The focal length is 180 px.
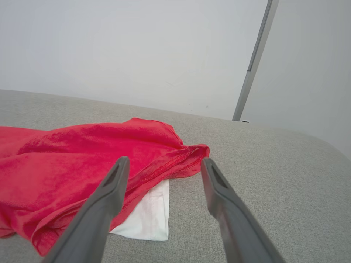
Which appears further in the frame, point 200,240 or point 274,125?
point 274,125

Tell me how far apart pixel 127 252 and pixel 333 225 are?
0.257 meters

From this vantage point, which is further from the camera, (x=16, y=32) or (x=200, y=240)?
(x=16, y=32)

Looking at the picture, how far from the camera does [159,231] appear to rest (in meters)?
0.197

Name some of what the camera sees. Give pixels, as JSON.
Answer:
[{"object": "garment", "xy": [57, 164]}]

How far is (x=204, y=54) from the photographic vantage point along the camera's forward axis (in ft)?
1.927

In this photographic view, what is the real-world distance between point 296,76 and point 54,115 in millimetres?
728

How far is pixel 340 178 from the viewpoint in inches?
13.00

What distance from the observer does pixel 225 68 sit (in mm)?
601

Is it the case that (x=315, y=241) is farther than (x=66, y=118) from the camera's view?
No

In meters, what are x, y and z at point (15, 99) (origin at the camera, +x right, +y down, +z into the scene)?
(-0.413, -0.082, 0.434)

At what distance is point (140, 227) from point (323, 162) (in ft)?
1.200

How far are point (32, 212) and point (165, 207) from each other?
0.450 feet

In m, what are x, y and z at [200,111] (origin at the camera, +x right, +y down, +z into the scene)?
(0.092, -0.072, 0.695)

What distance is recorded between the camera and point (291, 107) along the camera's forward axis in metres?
0.693

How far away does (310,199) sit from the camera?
0.271m

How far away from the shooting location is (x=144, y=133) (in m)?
0.282

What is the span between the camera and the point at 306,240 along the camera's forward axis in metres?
0.216
